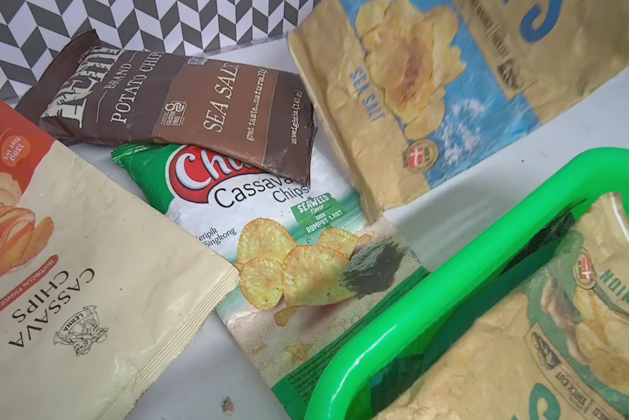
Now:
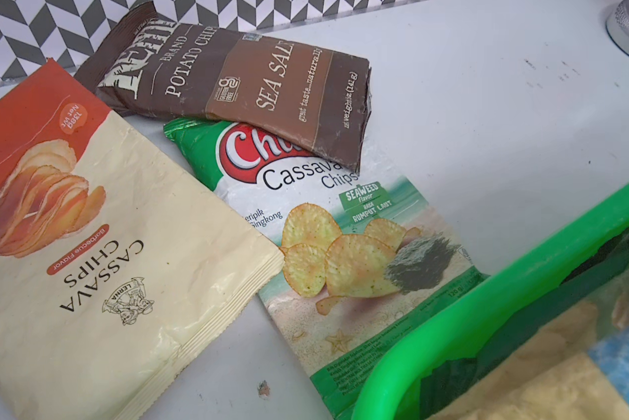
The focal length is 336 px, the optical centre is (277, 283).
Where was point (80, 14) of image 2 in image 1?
[19, 45]
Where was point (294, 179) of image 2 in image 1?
[246, 196]
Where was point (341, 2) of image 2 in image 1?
[284, 22]
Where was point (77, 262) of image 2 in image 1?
[26, 296]
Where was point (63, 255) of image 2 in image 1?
[11, 290]
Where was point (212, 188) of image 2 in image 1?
[163, 210]
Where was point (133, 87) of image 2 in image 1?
[77, 116]
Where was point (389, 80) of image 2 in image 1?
hidden
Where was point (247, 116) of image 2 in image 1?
[195, 138]
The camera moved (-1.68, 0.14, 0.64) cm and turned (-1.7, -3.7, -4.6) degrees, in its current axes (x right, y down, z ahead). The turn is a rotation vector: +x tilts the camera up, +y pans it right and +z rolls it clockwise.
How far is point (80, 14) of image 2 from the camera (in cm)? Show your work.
In image 1: (19, 45)
Lens distortion: small, but non-square pixels can throw off triangulation
Depth ≈ 34.0 cm
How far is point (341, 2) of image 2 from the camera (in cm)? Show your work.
In image 1: (284, 22)
Lens distortion: small, but non-square pixels can throw off triangulation
Depth ≈ 44.7 cm
